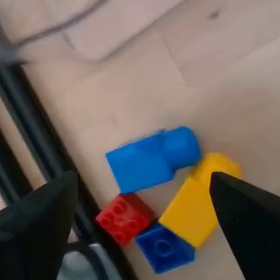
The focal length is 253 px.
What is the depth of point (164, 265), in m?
0.183
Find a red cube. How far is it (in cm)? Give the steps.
Position in the image: (123, 218)
Edge pixels: (108, 234), (141, 201)
Size in pixels = √((141 − 108)² + (234 − 201)²) = 47 px
Real size ≈ 3.6 cm
Depth = focal length × real size ÷ size in pixels = 253 × 3.6 ÷ 47 = 19.4 cm
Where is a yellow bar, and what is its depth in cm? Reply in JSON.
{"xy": [199, 204], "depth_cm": 16.1}
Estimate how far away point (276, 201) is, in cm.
7.6
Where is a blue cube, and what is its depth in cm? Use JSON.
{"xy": [163, 248], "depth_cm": 18.0}
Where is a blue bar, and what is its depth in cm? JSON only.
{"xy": [150, 158], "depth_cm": 16.5}
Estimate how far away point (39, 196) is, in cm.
8.0
